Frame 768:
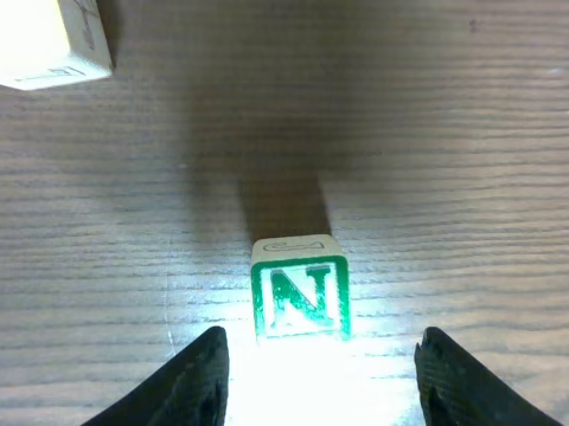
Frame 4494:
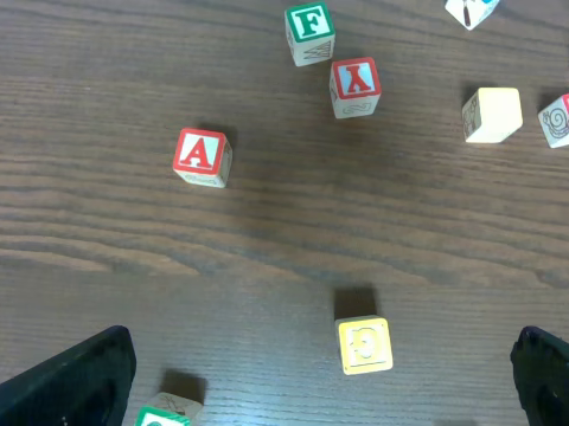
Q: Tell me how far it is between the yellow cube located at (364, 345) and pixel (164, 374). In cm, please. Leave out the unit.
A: 13.3
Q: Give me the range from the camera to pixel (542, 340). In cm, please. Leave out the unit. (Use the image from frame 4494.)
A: 7.8
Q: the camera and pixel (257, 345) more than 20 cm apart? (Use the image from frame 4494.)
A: Yes.
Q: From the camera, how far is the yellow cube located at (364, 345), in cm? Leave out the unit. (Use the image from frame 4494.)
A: 22.8
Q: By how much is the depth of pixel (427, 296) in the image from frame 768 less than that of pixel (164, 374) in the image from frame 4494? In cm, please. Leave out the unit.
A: 10.8
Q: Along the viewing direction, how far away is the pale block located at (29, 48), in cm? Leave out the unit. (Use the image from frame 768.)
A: 10.3
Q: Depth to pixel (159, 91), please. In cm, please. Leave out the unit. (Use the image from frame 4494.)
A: 30.0
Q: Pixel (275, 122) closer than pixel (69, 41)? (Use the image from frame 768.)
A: No.
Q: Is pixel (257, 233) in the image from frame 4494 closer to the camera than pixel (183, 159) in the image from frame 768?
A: No.
